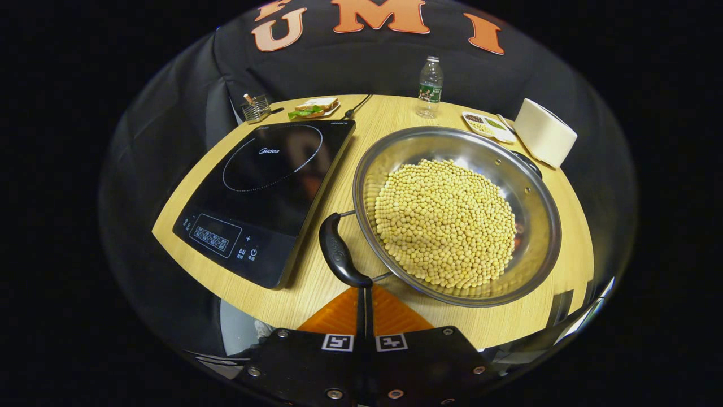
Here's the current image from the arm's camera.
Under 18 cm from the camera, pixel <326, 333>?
yes
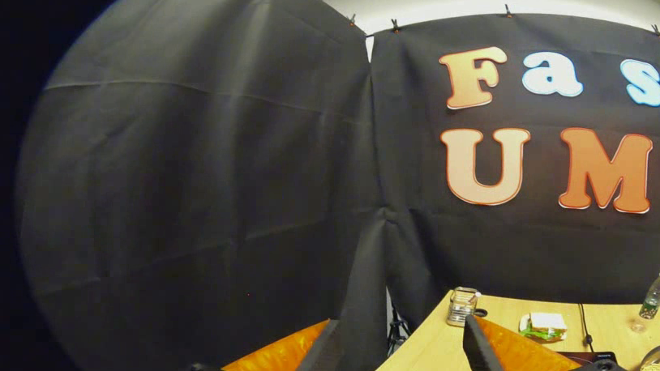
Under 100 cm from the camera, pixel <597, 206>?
yes
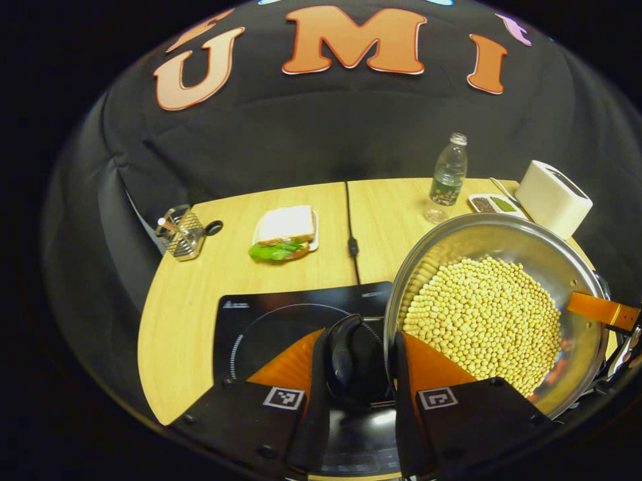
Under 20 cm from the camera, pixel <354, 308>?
no
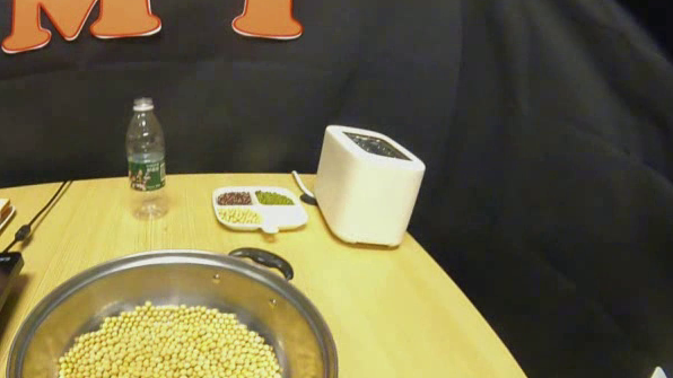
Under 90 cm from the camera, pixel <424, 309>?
yes
